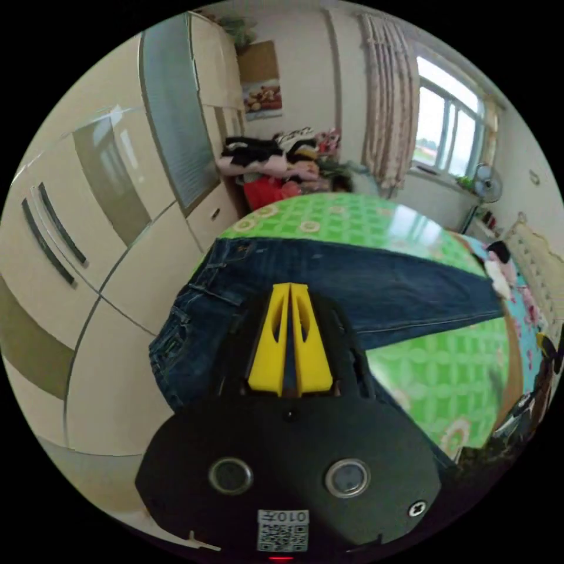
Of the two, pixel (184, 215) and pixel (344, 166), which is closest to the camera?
Pixel (184, 215) is closest.

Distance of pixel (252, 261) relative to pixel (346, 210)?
The distance is about 0.452 meters.

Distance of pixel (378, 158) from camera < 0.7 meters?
no

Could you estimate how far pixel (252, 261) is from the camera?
Its depth is about 0.420 meters.

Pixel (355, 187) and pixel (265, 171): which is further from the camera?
Pixel (355, 187), it's more distant.

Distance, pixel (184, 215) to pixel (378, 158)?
Best guess: 1.906 meters.

